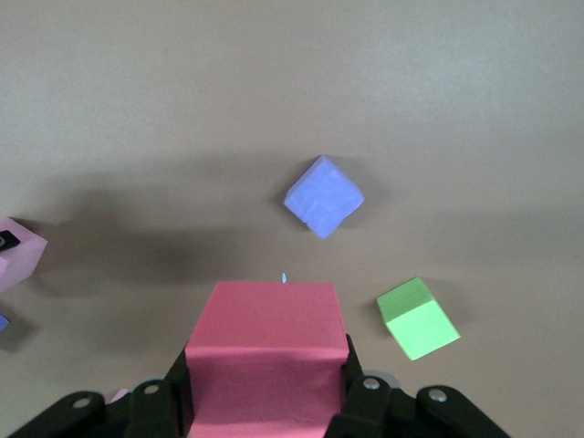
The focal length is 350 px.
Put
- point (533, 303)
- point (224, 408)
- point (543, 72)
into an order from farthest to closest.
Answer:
point (533, 303) > point (543, 72) > point (224, 408)

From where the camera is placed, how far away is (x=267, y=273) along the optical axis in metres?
0.45

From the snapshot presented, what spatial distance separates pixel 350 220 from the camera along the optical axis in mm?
420

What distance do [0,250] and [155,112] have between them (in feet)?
0.77

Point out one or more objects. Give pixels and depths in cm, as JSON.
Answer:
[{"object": "green cube", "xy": [419, 318], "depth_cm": 38.5}, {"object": "red block", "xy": [262, 350], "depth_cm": 12.1}]

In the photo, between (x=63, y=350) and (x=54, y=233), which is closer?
(x=54, y=233)

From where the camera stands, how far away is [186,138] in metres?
0.40

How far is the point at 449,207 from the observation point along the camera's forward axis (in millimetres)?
408

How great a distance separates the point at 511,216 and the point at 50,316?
0.61 meters

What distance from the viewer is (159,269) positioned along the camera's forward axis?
45.3 cm

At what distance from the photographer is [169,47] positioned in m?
0.38

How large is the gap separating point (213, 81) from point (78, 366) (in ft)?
1.46

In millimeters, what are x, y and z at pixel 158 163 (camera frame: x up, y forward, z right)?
(67, 415, -160)

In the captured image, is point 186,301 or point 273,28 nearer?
point 273,28

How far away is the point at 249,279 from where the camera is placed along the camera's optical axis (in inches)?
17.70

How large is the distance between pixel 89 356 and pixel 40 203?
0.737ft

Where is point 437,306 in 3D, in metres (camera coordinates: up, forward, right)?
(-0.093, 0.380, 0.155)

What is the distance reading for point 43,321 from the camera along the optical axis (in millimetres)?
488
